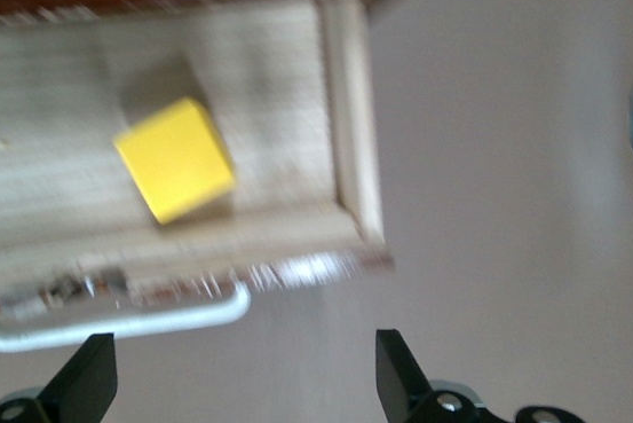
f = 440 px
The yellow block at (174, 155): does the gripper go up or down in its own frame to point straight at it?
up
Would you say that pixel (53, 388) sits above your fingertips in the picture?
no
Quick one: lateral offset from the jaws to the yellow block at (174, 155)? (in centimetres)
4.4 cm to the left
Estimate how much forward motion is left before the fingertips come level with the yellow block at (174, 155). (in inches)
3.6 in
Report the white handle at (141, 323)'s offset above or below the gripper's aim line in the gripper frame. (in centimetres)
4.1 cm down
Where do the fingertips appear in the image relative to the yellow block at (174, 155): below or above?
below
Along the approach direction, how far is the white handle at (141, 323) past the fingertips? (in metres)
0.102 m
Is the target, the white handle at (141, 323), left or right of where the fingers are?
left
